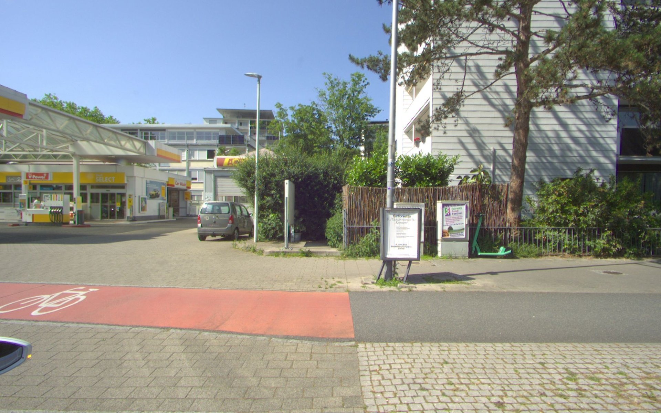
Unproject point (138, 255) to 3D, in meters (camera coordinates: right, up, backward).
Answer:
(-5.11, -1.09, -8.95)

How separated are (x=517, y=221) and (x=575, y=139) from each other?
546 cm

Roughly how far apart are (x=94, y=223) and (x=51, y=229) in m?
5.43

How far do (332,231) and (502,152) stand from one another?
9387mm

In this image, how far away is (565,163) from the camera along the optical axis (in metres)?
14.7

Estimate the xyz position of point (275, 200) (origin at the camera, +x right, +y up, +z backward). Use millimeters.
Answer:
(-1899, 415, -11626)

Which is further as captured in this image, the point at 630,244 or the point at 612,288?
the point at 630,244

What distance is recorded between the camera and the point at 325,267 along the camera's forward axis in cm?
770

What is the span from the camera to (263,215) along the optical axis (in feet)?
38.6

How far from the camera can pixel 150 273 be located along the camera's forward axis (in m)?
7.06

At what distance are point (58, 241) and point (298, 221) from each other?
8877mm

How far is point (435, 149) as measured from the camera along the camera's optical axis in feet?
48.6

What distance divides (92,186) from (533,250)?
30.3 m

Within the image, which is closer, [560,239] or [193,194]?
[560,239]

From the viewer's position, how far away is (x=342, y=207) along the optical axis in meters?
11.5

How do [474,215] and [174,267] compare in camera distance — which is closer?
[174,267]

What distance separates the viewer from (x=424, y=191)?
920 cm

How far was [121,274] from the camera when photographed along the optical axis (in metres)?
6.93

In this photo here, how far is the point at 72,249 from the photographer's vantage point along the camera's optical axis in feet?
32.7

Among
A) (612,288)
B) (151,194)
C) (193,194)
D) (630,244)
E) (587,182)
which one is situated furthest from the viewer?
(193,194)

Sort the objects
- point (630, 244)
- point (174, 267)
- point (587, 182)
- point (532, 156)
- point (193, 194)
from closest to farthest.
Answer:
point (174, 267) < point (630, 244) < point (587, 182) < point (532, 156) < point (193, 194)

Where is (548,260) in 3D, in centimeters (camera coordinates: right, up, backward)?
(566, -119, -880)

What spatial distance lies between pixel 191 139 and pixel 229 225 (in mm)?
38714
